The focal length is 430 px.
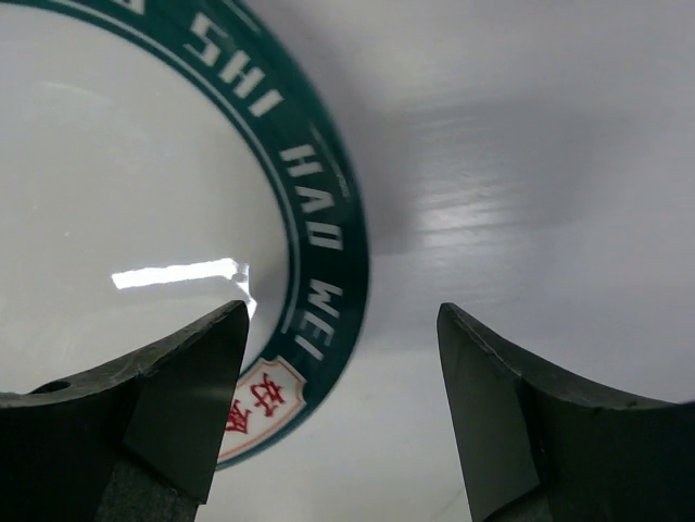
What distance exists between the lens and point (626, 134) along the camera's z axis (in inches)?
6.00

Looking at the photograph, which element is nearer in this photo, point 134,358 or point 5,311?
point 134,358

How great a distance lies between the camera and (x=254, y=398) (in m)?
0.169

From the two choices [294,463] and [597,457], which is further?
[294,463]

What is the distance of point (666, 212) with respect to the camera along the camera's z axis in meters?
0.167

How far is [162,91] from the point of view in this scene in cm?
13.8

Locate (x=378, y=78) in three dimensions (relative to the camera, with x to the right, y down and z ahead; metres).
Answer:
(0.007, -0.059, 0.140)

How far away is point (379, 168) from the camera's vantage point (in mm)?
154

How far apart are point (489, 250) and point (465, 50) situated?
7.5 cm

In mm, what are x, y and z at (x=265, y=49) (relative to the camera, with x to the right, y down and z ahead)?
(-24, -54, 109)

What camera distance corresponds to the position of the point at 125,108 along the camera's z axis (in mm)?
139

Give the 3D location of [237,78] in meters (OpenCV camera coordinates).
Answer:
(-0.033, -0.049, 0.116)

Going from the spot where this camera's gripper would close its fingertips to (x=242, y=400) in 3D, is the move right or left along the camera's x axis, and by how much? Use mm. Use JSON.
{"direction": "left", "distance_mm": 40}

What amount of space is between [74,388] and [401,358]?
0.463 ft

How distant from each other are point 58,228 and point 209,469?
0.107 m

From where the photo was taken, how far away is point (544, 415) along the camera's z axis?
0.213 ft

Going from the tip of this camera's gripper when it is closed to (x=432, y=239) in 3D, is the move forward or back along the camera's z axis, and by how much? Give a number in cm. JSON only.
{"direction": "forward", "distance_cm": 1.9}

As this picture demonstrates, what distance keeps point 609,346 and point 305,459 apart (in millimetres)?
161

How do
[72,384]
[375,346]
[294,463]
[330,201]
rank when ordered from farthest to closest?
[294,463], [375,346], [330,201], [72,384]

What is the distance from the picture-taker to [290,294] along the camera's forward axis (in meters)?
0.154

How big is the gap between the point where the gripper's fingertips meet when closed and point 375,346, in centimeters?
4.8

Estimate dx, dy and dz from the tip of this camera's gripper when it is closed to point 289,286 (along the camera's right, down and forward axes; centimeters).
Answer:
(-1.8, -0.9, 0.4)

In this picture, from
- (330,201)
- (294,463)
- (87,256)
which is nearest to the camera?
(330,201)

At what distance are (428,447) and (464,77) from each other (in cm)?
17.9

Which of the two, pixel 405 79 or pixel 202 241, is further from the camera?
pixel 202 241

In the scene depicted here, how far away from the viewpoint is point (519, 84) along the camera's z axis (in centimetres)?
14.3

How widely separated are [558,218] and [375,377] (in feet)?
0.347
